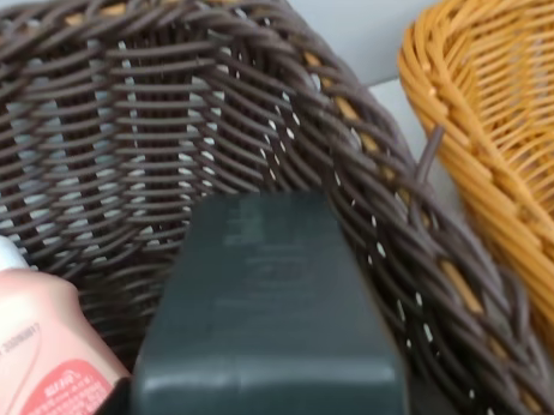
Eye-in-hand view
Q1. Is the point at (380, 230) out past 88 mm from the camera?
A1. yes

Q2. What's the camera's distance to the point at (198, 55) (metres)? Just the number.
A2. 0.210

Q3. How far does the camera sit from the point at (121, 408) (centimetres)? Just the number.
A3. 10.5

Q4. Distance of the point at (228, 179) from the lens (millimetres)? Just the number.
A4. 232

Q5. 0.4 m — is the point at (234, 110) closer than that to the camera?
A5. yes

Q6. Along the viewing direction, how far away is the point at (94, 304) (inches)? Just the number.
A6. 9.4

